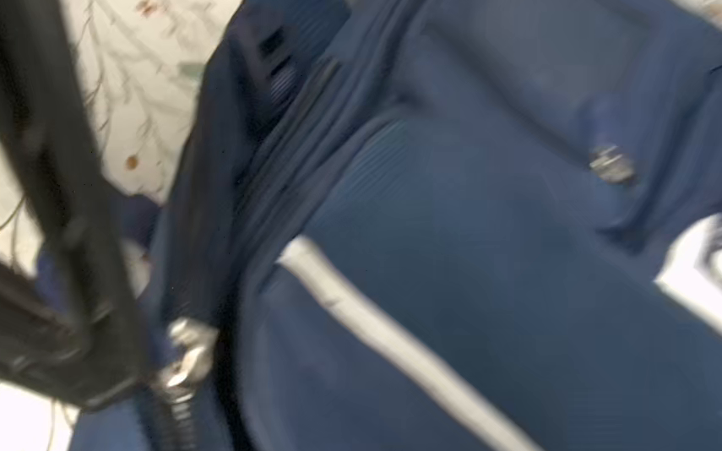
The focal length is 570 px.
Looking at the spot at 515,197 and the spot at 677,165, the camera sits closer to the spot at 515,197.
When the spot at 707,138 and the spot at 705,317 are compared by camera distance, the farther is the spot at 707,138.
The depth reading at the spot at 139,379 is 0.092 meters.
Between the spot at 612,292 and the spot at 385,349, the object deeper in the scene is the spot at 612,292.
